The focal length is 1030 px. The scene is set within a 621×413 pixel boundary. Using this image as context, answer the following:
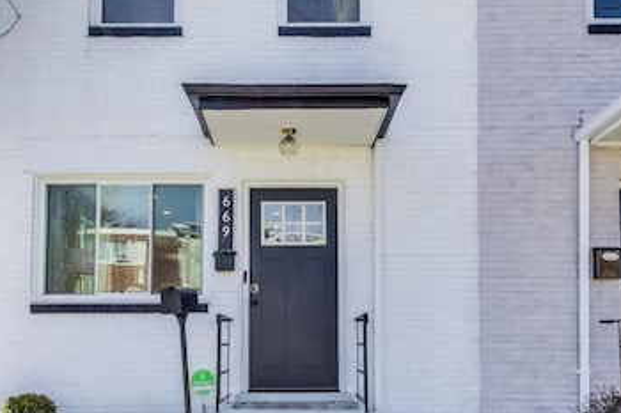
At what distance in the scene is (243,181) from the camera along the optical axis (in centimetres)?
1026

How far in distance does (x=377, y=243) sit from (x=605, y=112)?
247 centimetres

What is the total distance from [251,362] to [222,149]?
83.5 inches

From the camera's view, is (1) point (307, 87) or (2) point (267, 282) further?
(2) point (267, 282)

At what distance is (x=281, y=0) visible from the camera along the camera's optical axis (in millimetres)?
10370

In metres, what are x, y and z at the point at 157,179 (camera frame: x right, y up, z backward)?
(-1.54, 0.27, -10.29)

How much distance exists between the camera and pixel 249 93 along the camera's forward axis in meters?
8.64

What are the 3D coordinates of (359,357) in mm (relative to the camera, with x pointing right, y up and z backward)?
(469, -1463, -10206)

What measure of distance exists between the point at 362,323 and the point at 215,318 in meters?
1.43

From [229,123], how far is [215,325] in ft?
6.89

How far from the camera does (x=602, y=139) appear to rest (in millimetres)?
9947

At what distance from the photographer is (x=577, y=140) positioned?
10164 millimetres

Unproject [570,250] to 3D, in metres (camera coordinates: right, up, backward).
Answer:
(2.50, -0.42, -10.18)

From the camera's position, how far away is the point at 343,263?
10307mm

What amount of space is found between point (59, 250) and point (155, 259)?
3.18 ft

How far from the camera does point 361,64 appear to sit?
404 inches

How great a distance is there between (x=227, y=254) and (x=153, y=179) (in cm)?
107

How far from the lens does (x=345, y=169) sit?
1029 centimetres

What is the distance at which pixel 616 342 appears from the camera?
10240 millimetres

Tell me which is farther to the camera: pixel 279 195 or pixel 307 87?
pixel 279 195

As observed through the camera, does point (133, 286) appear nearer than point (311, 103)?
No
